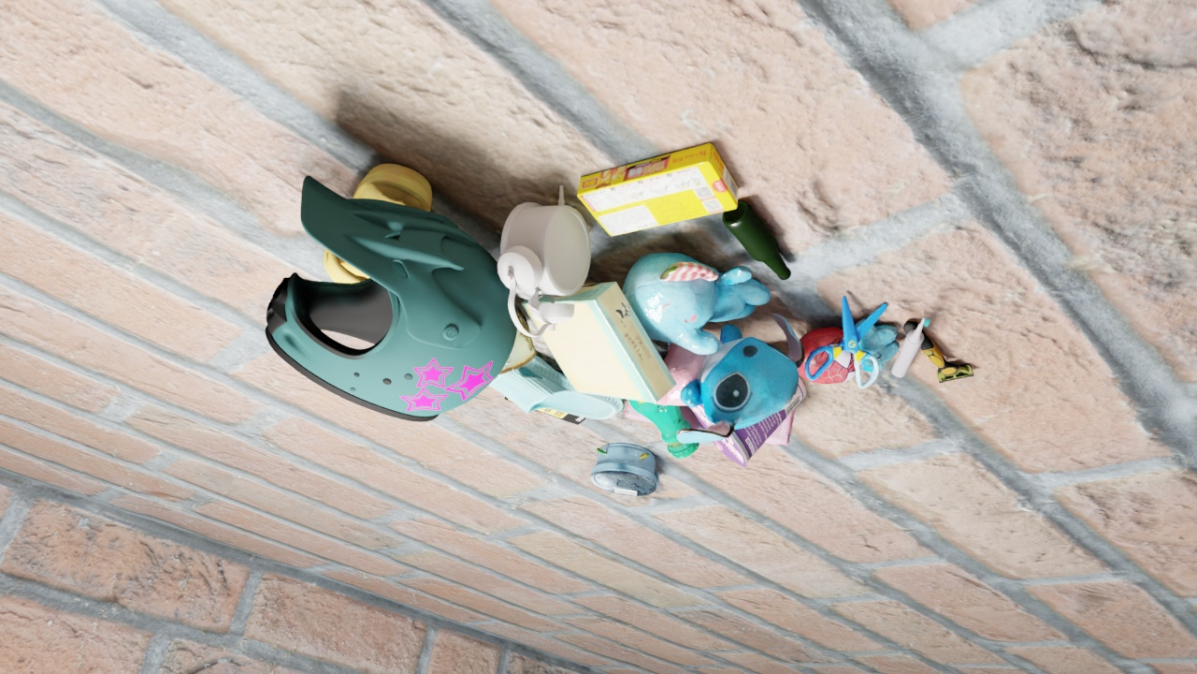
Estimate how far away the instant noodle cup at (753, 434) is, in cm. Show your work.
Opposite edges: (697, 421), (806, 392)
Real size across the view ≈ 14.8 cm
Size in pixels = √((806 - 697)² + (421 - 392)²) = 113 px
Focal length ≈ 860 px
Depth = focal length × real size / size in pixels = 860 × 14.8 / 113 = 112.6 cm
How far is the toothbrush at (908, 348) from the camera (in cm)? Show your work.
Opposite edges: (920, 319), (900, 378)
Real size across the view ≈ 7.4 cm
Size in pixels = √((920 - 900)² + (378 - 319)²) = 62 px
Depth = focal length × real size / size in pixels = 860 × 7.4 / 62 = 102.6 cm
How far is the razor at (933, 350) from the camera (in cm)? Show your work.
Opposite edges: (908, 320), (960, 378)
Real size across the view ≈ 9.8 cm
Size in pixels = √((960 - 908)² + (378 - 320)²) = 78 px
Depth = focal length × real size / size in pixels = 860 × 9.8 / 78 = 108.1 cm
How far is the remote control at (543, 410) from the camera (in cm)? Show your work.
Opposite edges: (509, 401), (585, 419)
Real size across the view ≈ 12.5 cm
Size in pixels = √((585 - 509)² + (419 - 401)²) = 78 px
Depth = focal length × real size / size in pixels = 860 × 12.5 / 78 = 137.8 cm
